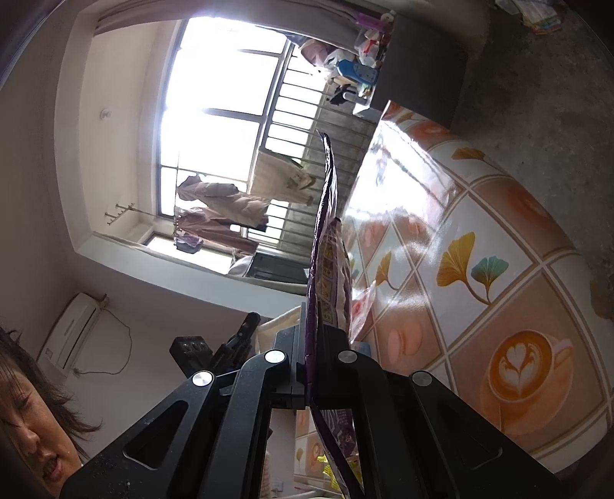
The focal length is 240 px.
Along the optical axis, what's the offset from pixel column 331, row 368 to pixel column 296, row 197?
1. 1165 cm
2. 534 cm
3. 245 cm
3
